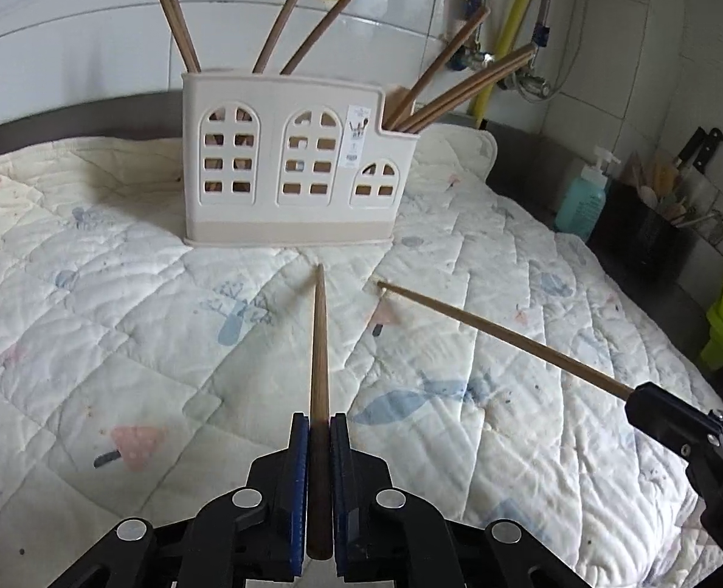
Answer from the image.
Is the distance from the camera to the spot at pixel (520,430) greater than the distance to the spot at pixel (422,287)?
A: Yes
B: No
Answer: B
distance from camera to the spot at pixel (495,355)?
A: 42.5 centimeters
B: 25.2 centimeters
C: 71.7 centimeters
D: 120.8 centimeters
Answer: B
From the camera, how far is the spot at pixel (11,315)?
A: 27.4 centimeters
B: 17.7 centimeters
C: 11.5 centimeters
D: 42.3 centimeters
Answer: B
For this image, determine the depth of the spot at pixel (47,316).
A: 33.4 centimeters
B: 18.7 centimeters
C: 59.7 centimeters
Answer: B
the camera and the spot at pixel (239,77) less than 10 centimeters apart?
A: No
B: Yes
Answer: A
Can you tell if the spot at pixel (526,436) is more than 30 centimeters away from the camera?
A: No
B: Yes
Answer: A
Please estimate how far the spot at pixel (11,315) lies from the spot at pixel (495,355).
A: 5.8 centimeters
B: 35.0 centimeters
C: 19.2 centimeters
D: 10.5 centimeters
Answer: B
